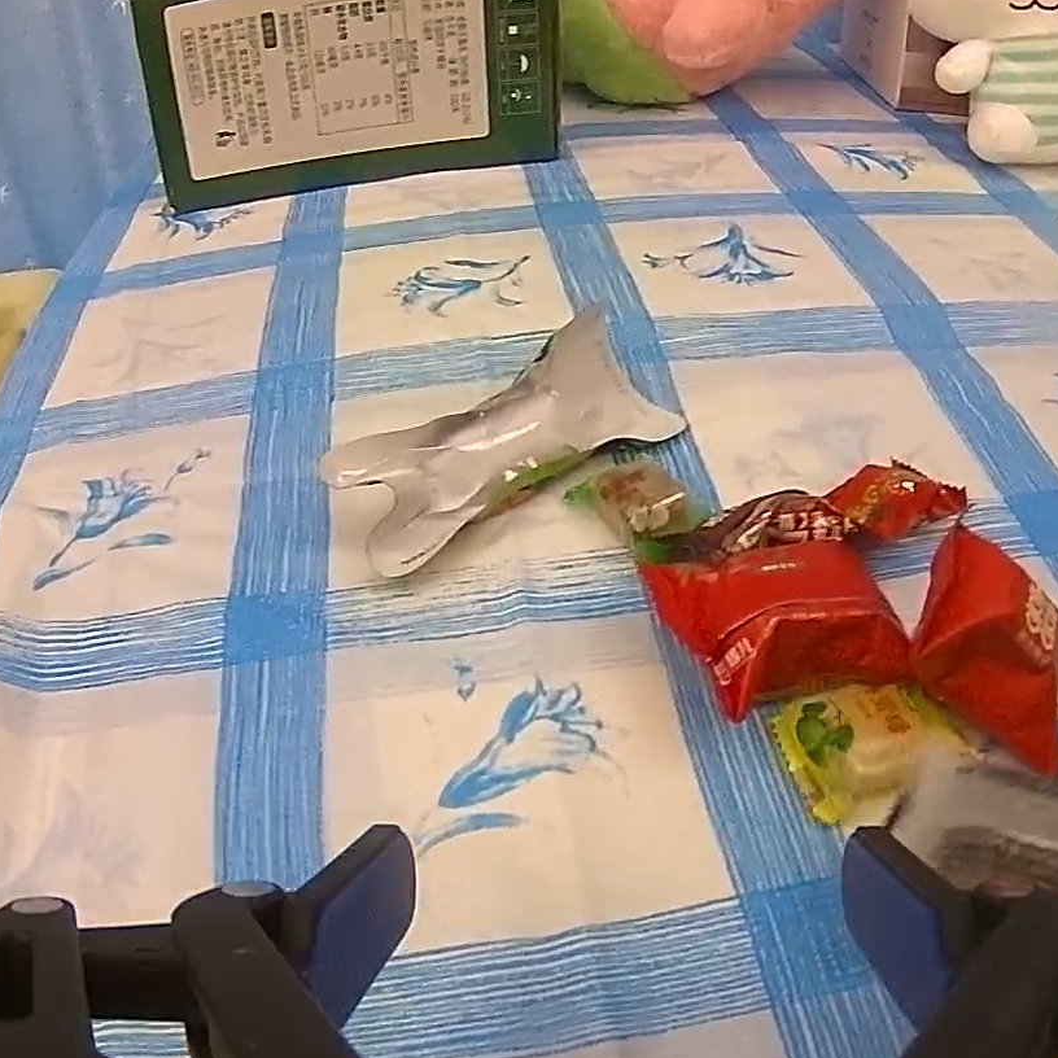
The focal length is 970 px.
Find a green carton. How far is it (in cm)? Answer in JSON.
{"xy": [387, 36], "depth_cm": 38.5}
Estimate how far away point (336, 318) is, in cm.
34.6
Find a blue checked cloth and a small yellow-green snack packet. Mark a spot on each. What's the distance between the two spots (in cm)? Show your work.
Blue checked cloth: pixel (178, 681), depth ≈ 23.5 cm
Small yellow-green snack packet: pixel (848, 746), depth ≈ 21.6 cm
Offset in the image plane ≈ 16.9 cm
Depth offset = 23.5 − 21.6 = 1.9 cm
Straight-line distance = √(offset in the image plane² + depth offset²) = √(16.9² + 1.9²) = 17.0 cm
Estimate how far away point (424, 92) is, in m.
0.41
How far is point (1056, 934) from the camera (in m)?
0.09
